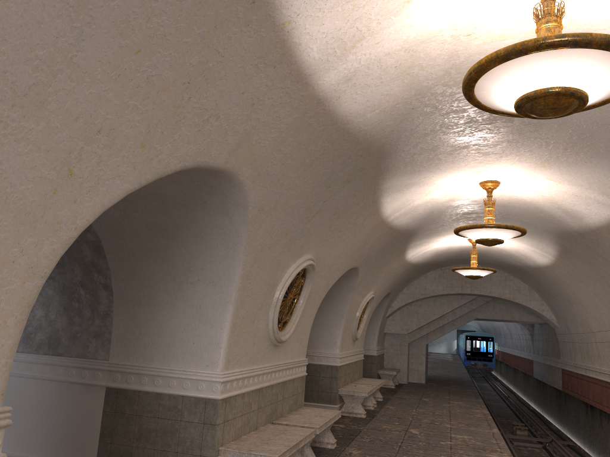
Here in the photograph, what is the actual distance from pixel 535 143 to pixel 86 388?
18.7 ft

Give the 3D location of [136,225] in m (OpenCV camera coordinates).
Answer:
(-1.65, -0.03, 5.15)

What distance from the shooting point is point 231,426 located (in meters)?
5.48

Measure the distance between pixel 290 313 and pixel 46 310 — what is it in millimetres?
3067

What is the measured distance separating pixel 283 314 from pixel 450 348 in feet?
161

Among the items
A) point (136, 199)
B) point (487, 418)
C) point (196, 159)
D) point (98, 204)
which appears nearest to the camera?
point (98, 204)

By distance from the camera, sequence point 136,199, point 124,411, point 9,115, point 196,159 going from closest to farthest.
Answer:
point 9,115 < point 196,159 < point 136,199 < point 124,411

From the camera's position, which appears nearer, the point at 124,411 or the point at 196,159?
the point at 196,159

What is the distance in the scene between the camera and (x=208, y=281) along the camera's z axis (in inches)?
209

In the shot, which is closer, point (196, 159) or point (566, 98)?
point (566, 98)

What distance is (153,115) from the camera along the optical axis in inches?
118

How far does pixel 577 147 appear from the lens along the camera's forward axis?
234 inches

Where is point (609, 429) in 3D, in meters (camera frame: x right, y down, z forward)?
(6.84, 4.54, 11.89)

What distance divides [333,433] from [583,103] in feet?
23.7

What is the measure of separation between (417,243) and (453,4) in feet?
27.3

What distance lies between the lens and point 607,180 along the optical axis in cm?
647

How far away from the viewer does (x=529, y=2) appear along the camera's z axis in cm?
361

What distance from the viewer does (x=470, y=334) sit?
124ft

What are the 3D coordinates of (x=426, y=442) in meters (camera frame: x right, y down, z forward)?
(1.98, 3.49, 8.62)

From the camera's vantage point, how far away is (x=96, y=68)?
97.9 inches

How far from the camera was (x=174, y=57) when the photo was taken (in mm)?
2808

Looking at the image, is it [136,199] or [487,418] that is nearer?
[136,199]

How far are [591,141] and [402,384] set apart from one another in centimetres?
1374
